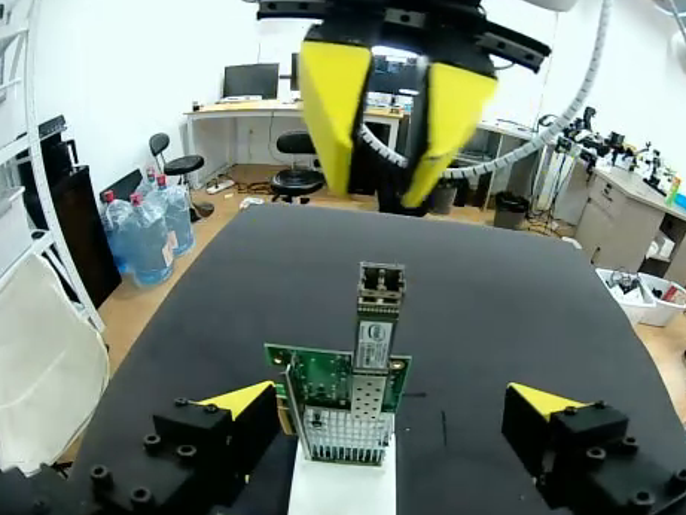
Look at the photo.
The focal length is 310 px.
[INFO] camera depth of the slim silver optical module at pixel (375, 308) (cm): 11.1
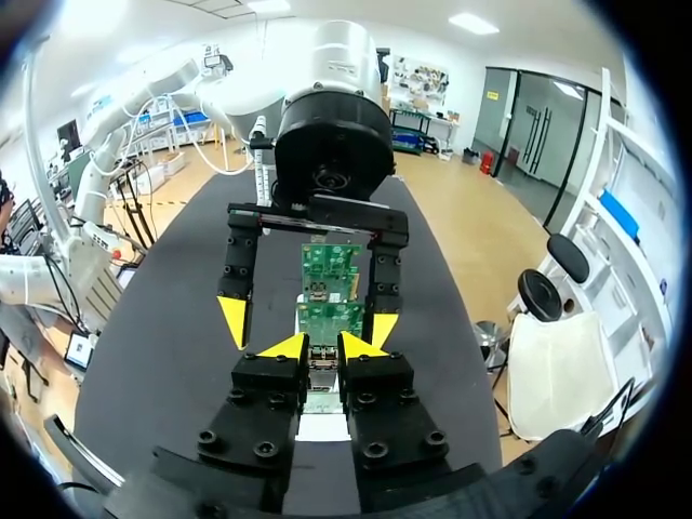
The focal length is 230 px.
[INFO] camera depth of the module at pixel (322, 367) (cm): 12.3
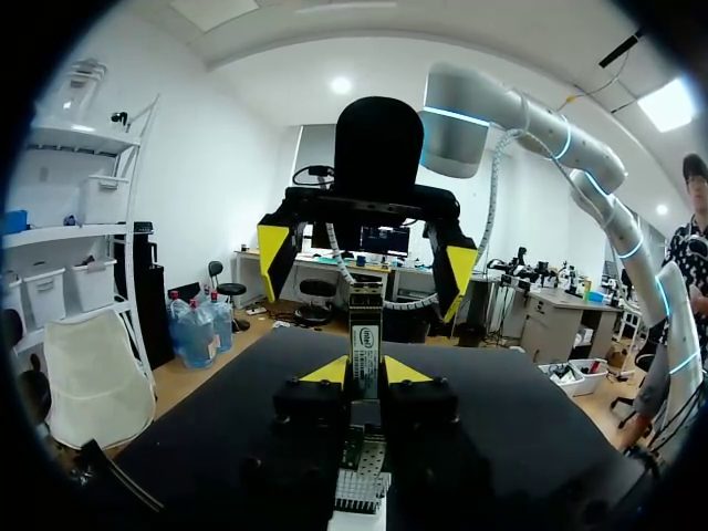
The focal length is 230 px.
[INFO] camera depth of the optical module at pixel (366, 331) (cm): 10.3
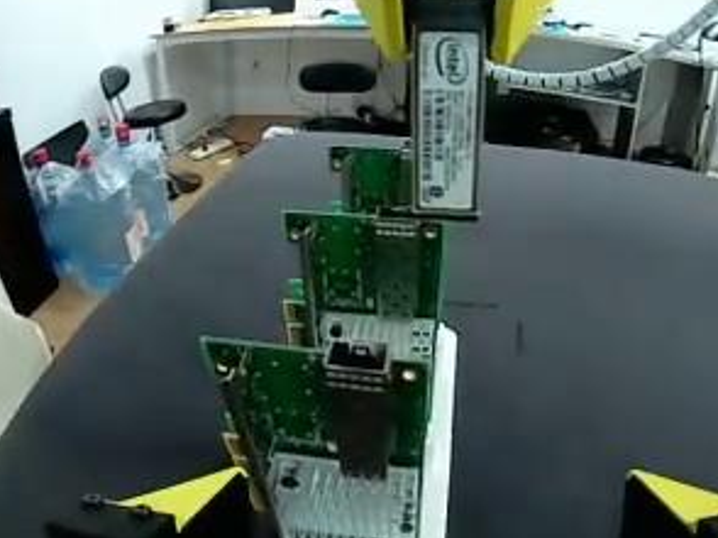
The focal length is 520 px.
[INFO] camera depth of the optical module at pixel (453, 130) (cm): 11.5
